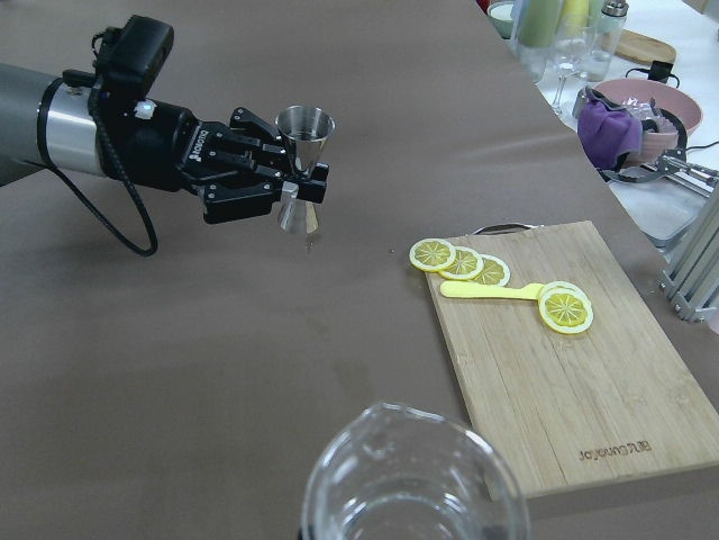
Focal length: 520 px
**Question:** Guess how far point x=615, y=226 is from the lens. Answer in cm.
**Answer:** ~72cm

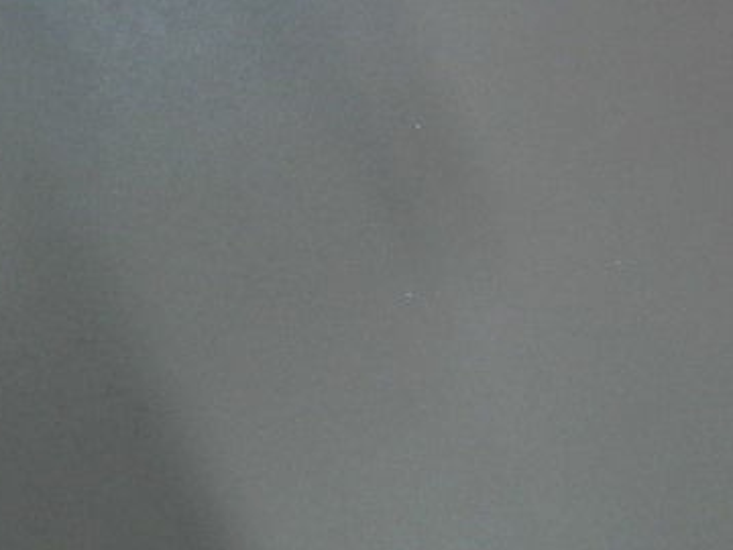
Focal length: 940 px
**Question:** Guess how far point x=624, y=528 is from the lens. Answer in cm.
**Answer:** ~35cm

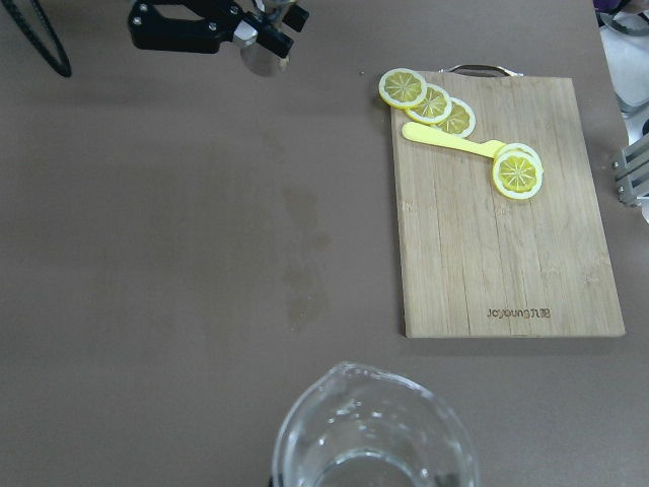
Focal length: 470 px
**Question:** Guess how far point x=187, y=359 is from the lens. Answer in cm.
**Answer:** ~47cm

